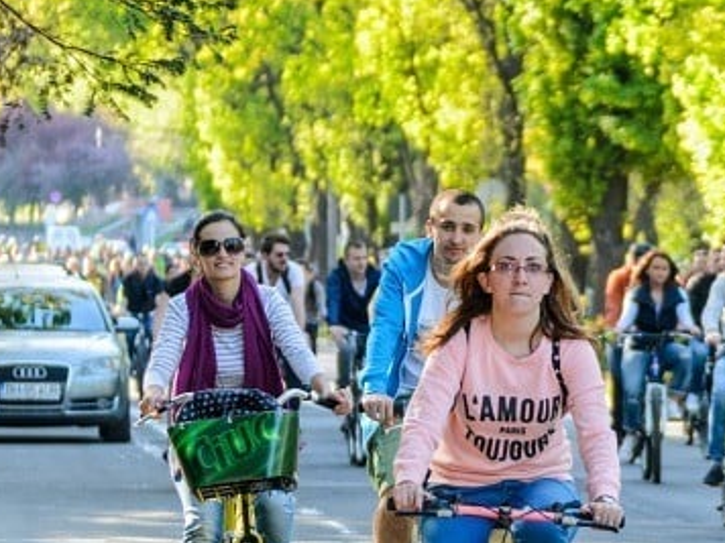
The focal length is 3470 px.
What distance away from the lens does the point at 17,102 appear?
15560 mm

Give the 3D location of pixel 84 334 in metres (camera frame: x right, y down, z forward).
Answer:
(-2.65, 0.61, 33.33)

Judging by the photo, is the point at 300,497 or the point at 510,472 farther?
the point at 300,497

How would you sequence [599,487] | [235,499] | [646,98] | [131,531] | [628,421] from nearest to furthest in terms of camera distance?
[599,487] < [235,499] < [131,531] < [628,421] < [646,98]

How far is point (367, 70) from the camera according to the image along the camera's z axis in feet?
213

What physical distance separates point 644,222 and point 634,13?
23071 millimetres

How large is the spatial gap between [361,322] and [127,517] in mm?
6514

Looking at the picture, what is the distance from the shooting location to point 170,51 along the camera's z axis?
46.2 feet

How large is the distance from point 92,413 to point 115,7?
64.6 ft

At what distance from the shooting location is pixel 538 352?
370 inches

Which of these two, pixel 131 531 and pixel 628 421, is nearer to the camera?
pixel 131 531

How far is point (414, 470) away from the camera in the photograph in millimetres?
9113

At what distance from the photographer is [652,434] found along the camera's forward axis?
27.4 metres

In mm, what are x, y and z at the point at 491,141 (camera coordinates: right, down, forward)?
(2416, -2436, 64806)

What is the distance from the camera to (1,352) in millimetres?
32705

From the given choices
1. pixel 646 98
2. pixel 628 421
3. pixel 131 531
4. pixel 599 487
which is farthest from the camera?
pixel 646 98

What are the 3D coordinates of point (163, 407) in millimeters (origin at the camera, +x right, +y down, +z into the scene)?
(-693, 478, 12168)

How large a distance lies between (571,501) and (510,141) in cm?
4963

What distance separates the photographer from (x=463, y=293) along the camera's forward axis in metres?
9.43

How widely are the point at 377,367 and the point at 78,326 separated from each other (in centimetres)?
2098

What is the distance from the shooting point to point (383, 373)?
12847 mm

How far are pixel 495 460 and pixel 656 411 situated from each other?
18.0m
